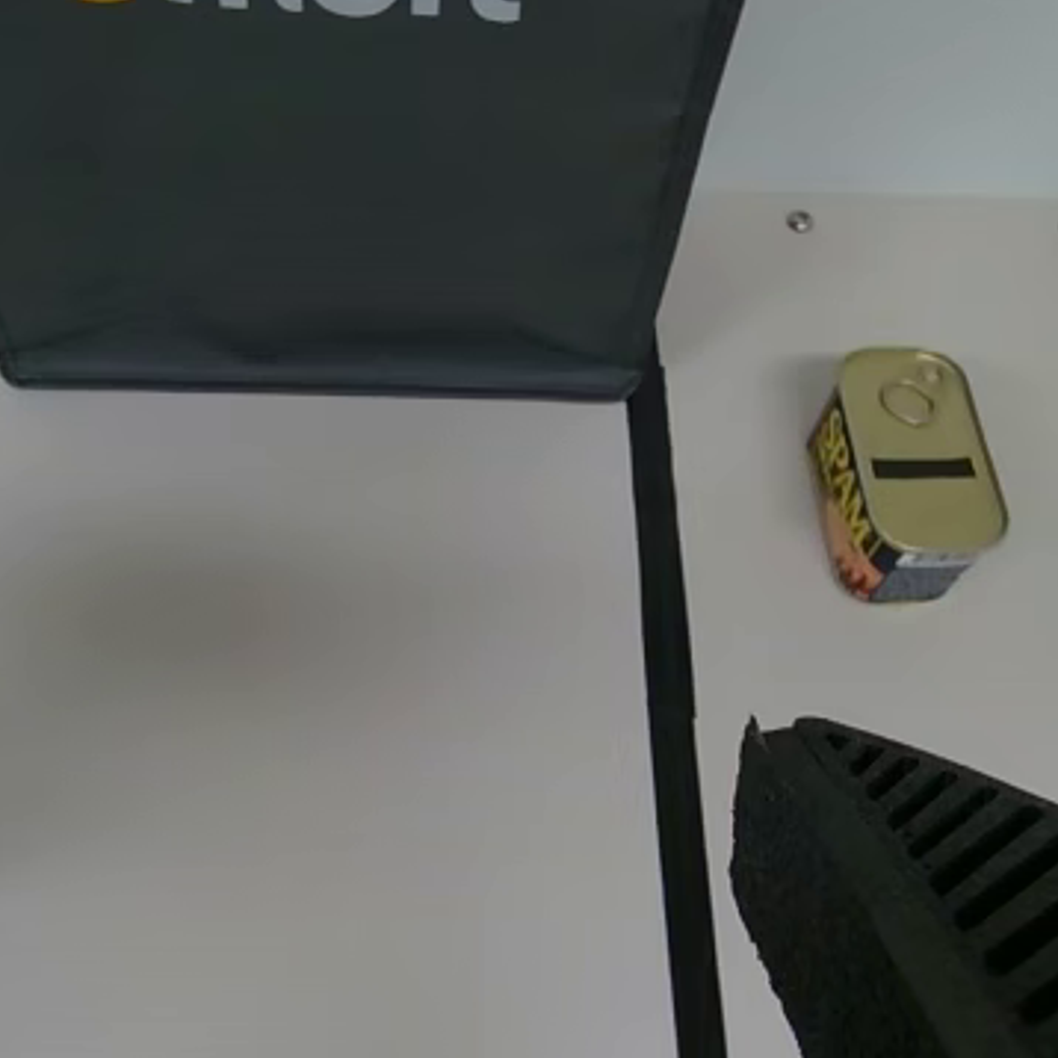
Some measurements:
The small gold-lidded rectangular tin at (902, 462) and the black strip at (651, 474) are 0.104 meters apart.
From the look of it, the black strip at (651, 474) is 0.514 meters from the camera.
End to end, the small gold-lidded rectangular tin spans about 0.108 meters.
The camera's distance to the small gold-lidded rectangular tin comes out to 0.466 meters.
